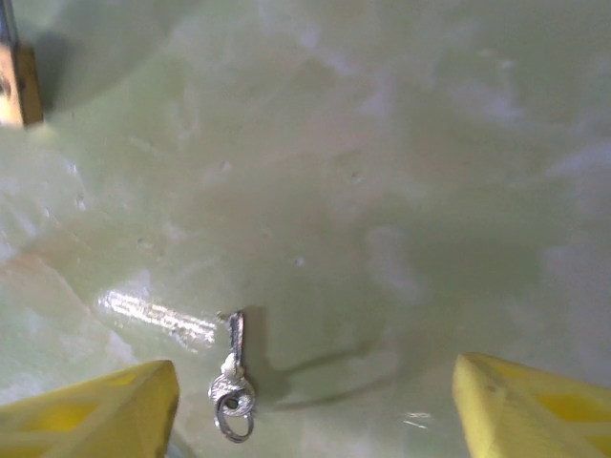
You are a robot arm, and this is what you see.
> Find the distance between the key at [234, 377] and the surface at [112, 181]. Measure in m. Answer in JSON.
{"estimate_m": 0.079}
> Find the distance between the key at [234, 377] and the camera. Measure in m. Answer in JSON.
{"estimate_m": 0.123}
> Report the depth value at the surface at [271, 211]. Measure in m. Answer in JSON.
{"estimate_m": 0.120}
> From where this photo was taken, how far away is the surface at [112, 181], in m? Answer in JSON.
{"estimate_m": 0.127}
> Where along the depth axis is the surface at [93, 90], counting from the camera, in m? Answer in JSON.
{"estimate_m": 0.127}
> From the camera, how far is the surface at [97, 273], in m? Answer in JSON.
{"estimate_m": 0.129}
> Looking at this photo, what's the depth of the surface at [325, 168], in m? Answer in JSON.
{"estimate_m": 0.118}
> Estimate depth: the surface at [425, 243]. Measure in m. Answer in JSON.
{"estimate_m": 0.114}
